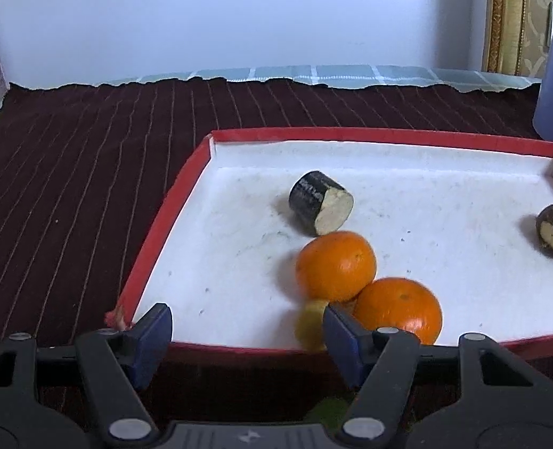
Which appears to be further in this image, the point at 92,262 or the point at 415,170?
the point at 415,170

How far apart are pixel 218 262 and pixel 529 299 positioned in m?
0.196

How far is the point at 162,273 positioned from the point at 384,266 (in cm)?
13.2

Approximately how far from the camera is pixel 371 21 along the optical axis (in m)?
0.716

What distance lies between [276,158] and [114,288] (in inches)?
6.25

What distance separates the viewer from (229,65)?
0.823 meters

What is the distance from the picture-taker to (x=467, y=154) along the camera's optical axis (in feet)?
0.986

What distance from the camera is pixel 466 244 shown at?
0.246 m

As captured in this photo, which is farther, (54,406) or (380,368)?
(54,406)

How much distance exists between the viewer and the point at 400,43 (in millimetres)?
734

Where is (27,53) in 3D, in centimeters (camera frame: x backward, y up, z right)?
(-84.4, 45.9, -65.7)

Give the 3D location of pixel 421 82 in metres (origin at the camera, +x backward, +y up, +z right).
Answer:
(-0.501, 0.194, 0.202)

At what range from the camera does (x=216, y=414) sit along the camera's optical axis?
16.9 cm

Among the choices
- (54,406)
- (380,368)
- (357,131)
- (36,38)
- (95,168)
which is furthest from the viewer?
(36,38)

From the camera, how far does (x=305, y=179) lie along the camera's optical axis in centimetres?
25.4

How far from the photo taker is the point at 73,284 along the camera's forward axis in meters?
0.235

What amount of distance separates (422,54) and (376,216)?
2.057 ft

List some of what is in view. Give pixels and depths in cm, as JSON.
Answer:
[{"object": "red tray", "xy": [167, 214], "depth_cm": 23.9}, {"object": "small yellow fruit", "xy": [312, 324], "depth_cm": 17.8}]
